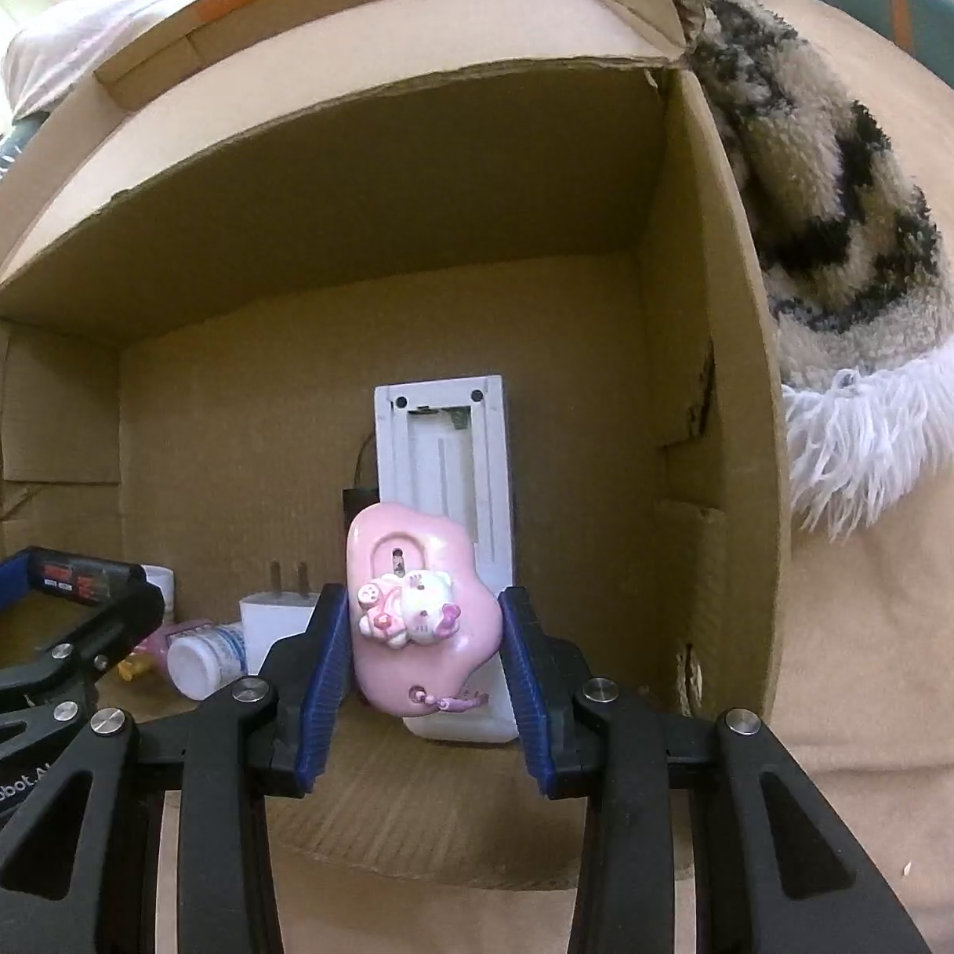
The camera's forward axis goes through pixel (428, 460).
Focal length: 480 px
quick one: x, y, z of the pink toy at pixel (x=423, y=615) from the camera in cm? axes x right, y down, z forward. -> -0.1, 2.9, 9.9
